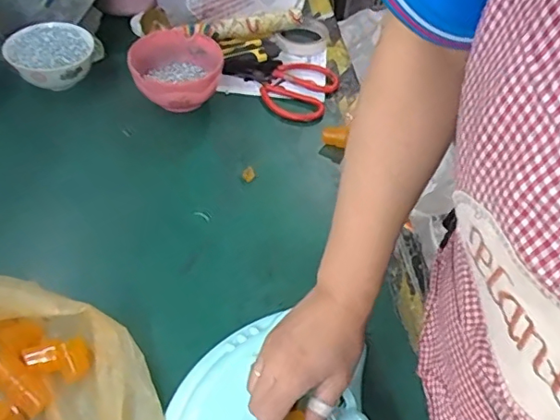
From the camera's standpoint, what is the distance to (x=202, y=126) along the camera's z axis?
732mm

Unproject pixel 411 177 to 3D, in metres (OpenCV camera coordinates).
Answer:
(0.096, -0.023, 0.381)

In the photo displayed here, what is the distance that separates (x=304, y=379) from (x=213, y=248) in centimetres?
25.2

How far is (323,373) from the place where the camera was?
0.397 meters

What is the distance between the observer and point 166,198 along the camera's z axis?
63.7cm

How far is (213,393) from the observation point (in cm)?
46.0

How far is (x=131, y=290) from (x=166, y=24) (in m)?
0.423

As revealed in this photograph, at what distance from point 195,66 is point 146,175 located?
20.7 centimetres

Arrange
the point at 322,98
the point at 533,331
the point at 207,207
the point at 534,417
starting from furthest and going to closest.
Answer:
1. the point at 322,98
2. the point at 207,207
3. the point at 534,417
4. the point at 533,331

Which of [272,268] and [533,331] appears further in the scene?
[272,268]

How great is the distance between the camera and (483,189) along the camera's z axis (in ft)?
0.717

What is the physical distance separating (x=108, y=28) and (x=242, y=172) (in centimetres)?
37.8

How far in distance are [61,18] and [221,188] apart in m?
0.340

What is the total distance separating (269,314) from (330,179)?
0.223 m

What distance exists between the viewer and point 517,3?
0.663 feet

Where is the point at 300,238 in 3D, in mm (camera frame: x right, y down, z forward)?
(25, 34, 622)

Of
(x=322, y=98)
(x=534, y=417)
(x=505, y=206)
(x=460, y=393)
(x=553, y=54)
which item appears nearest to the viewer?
(x=553, y=54)

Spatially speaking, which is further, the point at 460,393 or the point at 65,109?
the point at 65,109

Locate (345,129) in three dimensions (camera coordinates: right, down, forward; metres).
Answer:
(0.086, -0.106, 0.696)

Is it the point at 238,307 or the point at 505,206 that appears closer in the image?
the point at 505,206

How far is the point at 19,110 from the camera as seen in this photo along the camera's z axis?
0.691 metres

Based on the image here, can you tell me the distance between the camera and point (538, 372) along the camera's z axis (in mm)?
230

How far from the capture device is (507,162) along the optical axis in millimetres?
200
